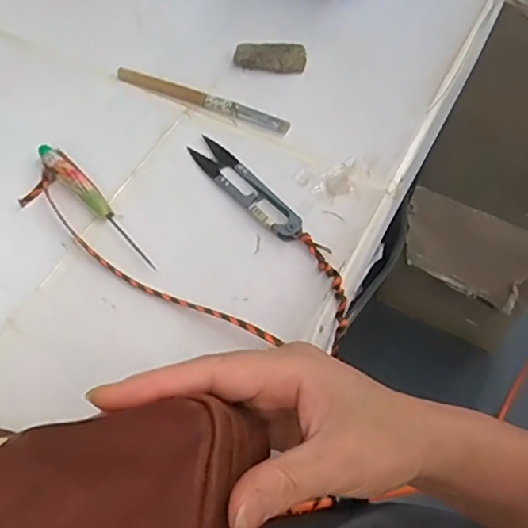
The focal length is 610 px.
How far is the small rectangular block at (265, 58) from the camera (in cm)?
45.0
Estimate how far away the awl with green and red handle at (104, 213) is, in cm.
37.5
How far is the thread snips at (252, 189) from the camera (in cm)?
39.3
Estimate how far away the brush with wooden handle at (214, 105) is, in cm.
43.3
